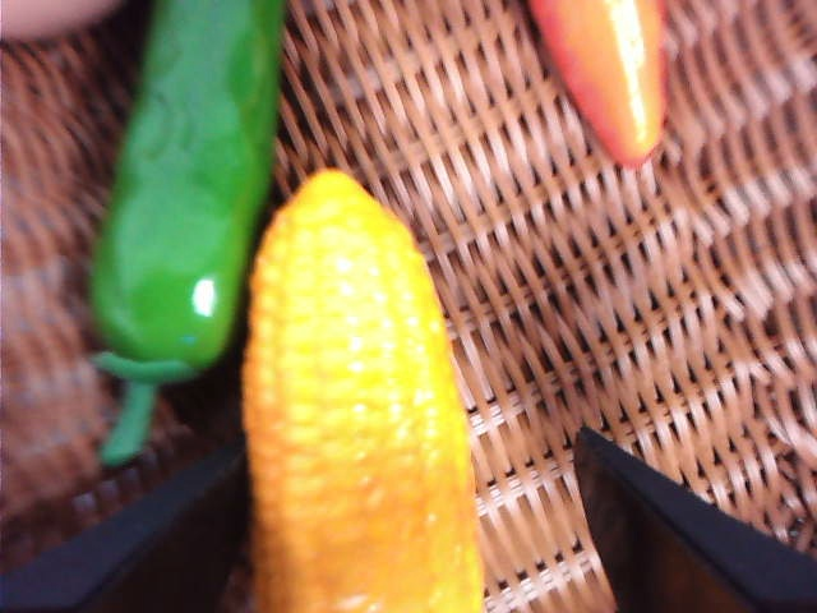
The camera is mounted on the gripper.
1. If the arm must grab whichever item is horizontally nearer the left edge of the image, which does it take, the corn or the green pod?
the green pod
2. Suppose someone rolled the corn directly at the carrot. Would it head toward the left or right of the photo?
right
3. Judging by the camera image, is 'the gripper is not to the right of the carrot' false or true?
true
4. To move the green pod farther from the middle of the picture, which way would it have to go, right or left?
left
